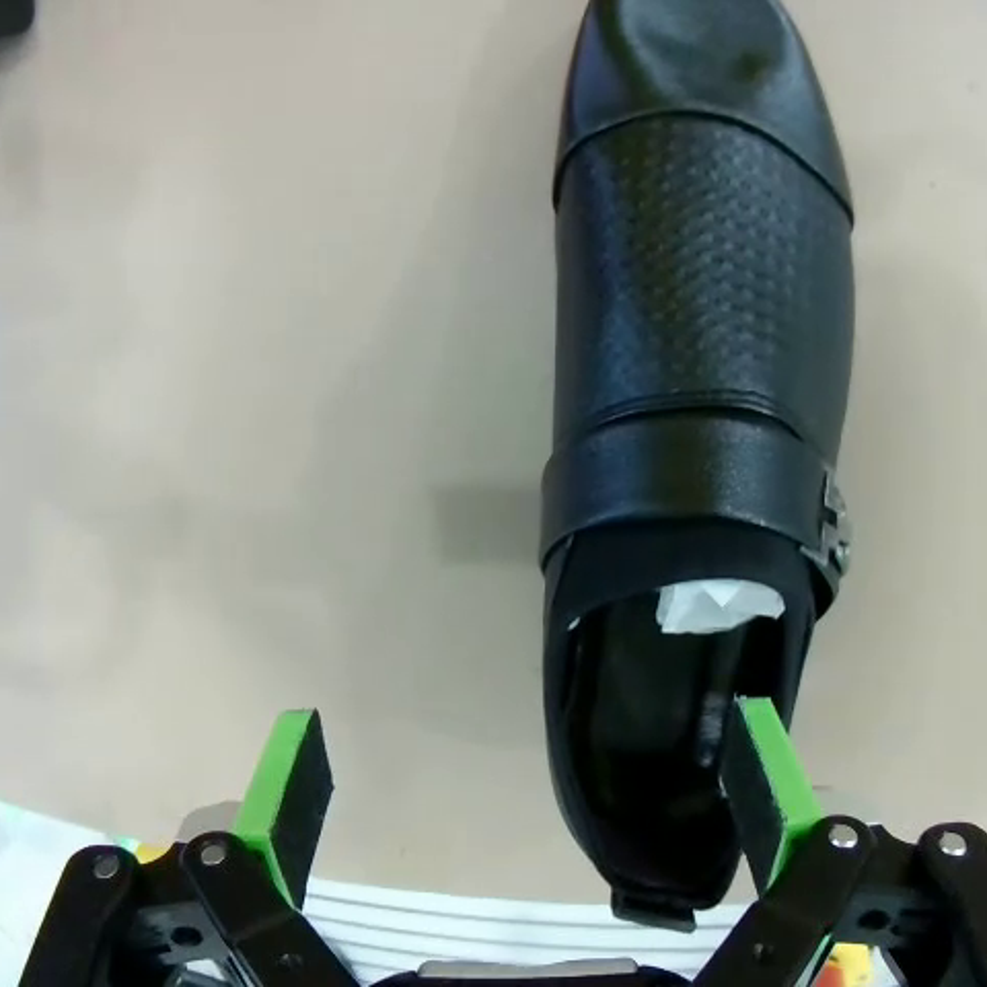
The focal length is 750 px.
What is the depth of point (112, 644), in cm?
31.1
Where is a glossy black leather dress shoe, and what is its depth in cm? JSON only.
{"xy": [702, 194], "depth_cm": 16.2}
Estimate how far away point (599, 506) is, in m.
0.162
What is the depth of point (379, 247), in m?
0.233
